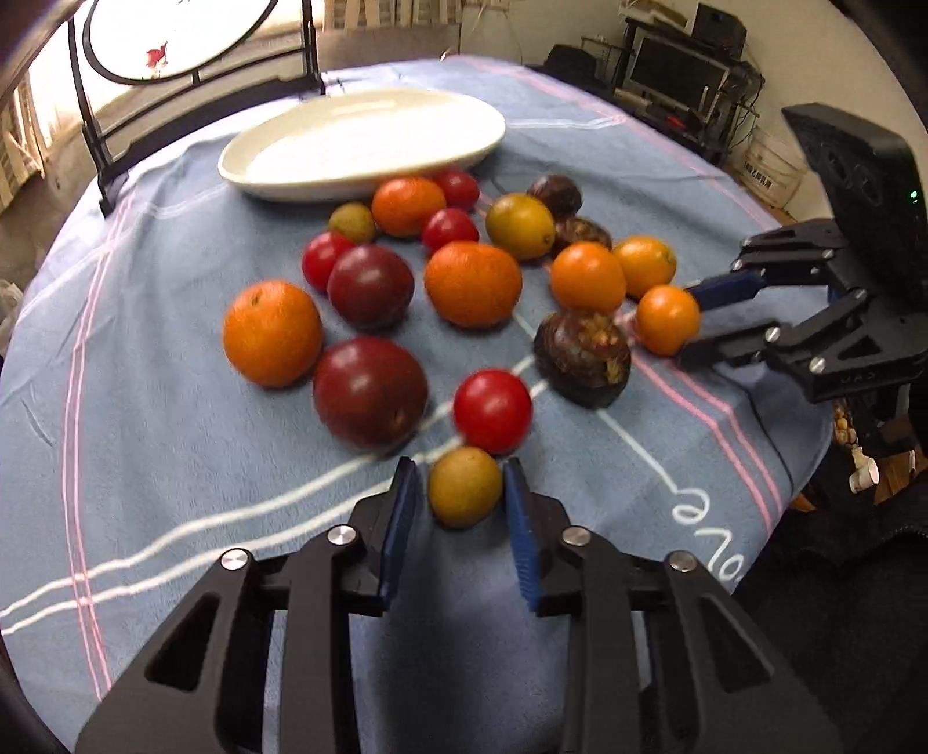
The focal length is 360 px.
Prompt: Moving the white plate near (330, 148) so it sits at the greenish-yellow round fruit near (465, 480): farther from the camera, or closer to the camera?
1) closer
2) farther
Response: 1

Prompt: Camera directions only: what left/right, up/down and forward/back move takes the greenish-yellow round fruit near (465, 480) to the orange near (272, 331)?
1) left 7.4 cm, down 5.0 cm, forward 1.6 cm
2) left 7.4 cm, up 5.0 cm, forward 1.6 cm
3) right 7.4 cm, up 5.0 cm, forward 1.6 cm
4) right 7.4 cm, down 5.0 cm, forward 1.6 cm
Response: 2

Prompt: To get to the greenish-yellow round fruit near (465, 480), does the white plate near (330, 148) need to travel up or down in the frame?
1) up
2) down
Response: 2

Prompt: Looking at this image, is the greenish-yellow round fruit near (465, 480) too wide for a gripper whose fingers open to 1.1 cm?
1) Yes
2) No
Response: 1

